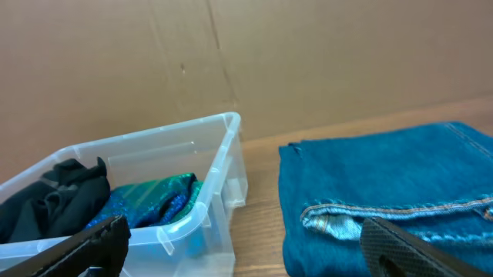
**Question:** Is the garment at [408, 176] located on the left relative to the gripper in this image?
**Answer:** Nope

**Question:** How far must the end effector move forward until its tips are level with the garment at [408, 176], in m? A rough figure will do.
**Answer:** Roughly 0.19 metres.

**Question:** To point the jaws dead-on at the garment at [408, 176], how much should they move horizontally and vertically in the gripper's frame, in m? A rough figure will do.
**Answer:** Right 0.20 metres, down 0.10 metres.

